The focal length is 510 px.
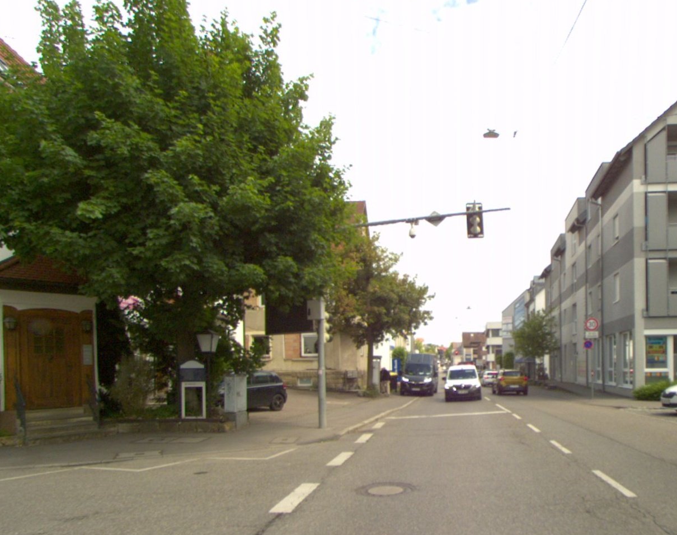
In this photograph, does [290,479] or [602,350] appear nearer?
[290,479]

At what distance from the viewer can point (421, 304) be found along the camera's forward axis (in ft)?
89.2

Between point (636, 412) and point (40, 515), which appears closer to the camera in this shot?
point (40, 515)

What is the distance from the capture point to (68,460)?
10727 millimetres

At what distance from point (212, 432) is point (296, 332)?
3270 mm

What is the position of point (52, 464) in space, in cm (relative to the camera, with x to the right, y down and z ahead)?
(-530, 381, 1046)

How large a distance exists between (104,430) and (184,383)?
2.12m

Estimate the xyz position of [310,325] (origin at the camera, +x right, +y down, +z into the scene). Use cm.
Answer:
(-62, 154, 1382)

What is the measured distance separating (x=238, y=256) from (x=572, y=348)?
105ft

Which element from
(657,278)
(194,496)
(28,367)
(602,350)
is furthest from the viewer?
(602,350)

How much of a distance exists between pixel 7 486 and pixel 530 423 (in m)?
11.6

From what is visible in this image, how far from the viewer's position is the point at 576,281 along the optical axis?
35241 millimetres

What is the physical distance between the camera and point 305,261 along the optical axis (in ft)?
37.3

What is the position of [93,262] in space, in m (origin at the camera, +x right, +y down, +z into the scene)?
(-4.07, 0.04, 10.12)

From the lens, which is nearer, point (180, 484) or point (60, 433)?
point (180, 484)

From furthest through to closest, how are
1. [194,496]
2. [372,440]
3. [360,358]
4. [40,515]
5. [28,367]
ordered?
[360,358] > [28,367] > [372,440] > [194,496] > [40,515]

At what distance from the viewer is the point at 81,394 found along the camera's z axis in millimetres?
13842

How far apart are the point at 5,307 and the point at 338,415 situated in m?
9.59

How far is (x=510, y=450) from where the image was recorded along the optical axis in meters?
9.19

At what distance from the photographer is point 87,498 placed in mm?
7458

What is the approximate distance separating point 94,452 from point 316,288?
19.2ft

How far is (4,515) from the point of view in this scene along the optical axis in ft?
22.1

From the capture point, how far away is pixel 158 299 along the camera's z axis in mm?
13257
